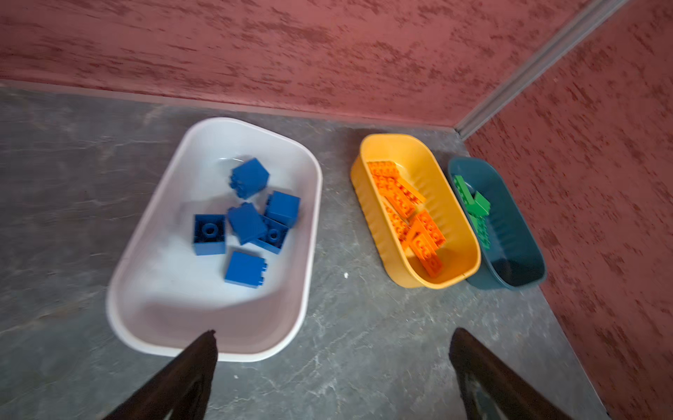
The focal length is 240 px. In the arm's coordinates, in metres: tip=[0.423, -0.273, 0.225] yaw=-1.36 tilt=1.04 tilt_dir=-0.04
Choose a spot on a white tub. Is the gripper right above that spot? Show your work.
White tub: at (164, 291)
Going straight down, the gripper lands at: (268, 352)
Gap right in the image ≈ -0.106 m
Gap up in the image ≈ 0.055 m
Image right, in the arm's axes = (cos(yaw), sin(yaw)) = (cos(-1.36), sin(-1.36)) = (0.209, -0.978)
Image up, in the arm's axes = (-sin(yaw), cos(yaw)) = (0.978, 0.209)
Move = gap right × image right + gap up × image up = -0.106 × (0.209, -0.978) + 0.055 × (0.978, 0.209) = (0.032, 0.115) m
Goal = tip + move = (0.423, -0.273) + (0.032, 0.115) = (0.455, -0.158) m
Distance to move = √(0.032² + 0.115²) = 0.119 m
Lined up (within 0.02 m)? 0.119 ≥ 0.02, so no
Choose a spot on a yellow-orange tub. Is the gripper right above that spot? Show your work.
Yellow-orange tub: at (411, 156)
Going straight down, the gripper lands at: (268, 352)
Gap right in the image ≈ 0.238 m
Gap up in the image ≈ 0.311 m
Image right, in the arm's axes = (cos(yaw), sin(yaw)) = (cos(-1.36), sin(-1.36)) = (0.209, -0.978)
Image up, in the arm's axes = (-sin(yaw), cos(yaw)) = (0.978, 0.209)
Move = gap right × image right + gap up × image up = 0.238 × (0.209, -0.978) + 0.311 × (0.978, 0.209) = (0.354, -0.168) m
Goal = tip + move = (0.423, -0.273) + (0.354, -0.168) = (0.777, -0.441) m
Distance to move = √(0.354² + (-0.168)²) = 0.392 m
Lined up (within 0.02 m)? 0.392 ≥ 0.02, so no
